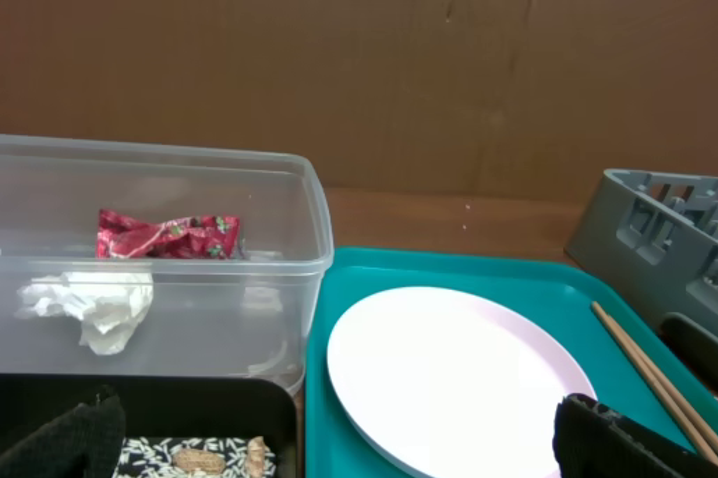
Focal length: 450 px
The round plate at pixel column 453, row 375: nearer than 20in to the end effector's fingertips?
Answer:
Yes.
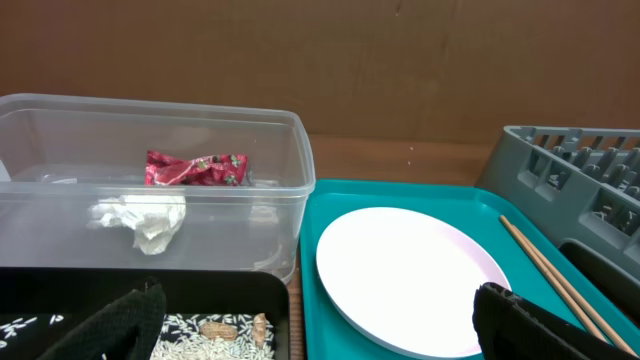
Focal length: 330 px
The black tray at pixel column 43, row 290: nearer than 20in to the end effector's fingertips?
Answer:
Yes.
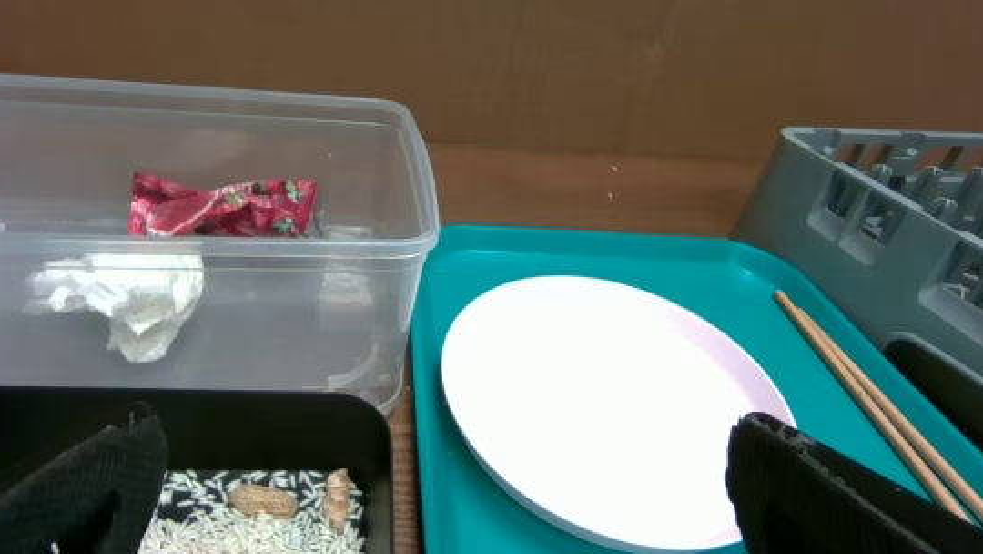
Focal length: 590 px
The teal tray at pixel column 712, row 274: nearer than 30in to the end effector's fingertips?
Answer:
Yes.
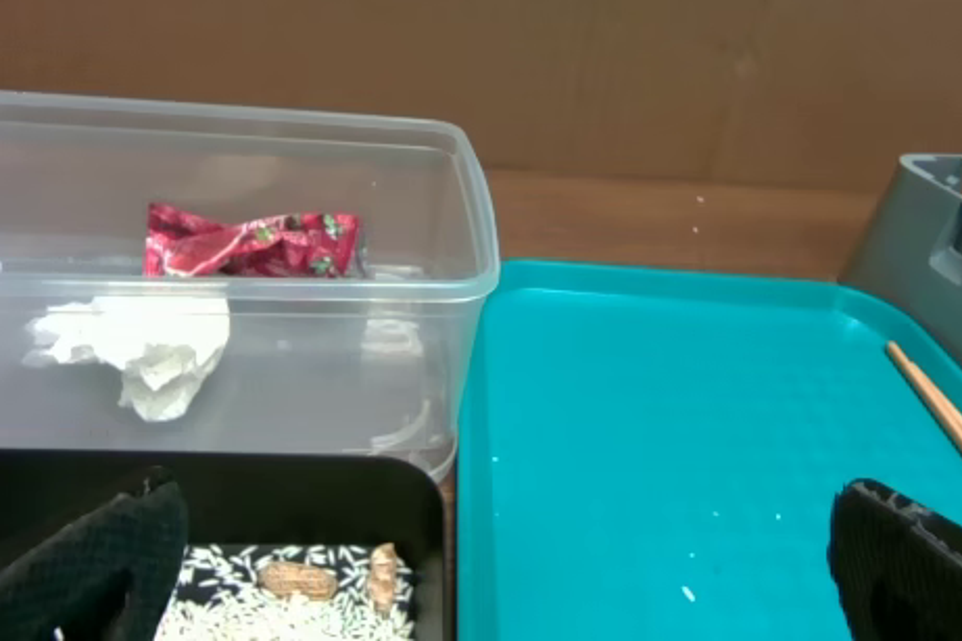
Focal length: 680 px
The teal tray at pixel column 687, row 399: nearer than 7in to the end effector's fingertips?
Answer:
No.
